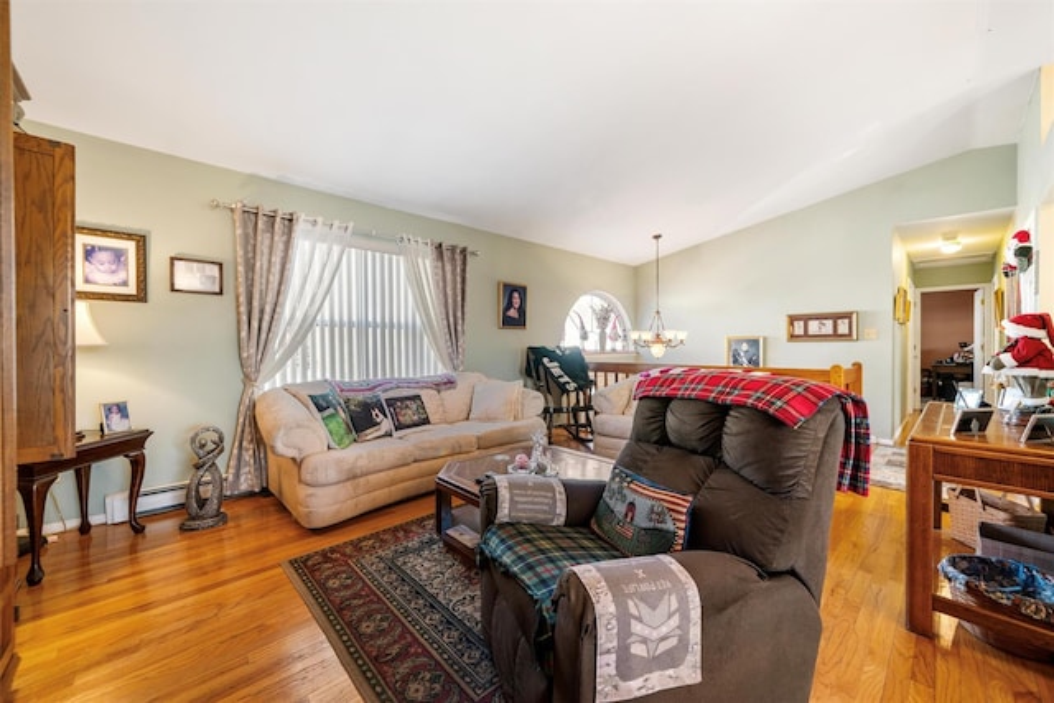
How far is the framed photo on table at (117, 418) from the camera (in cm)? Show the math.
Edges: (116, 401), (116, 433)
Real size: about 20.2 cm
Size in the image = 433 - 401 = 32 px
Focal length: about 420 px
Distance = focal length * real size / size in the image = 420 * 20.2 / 32 = 265.1 cm
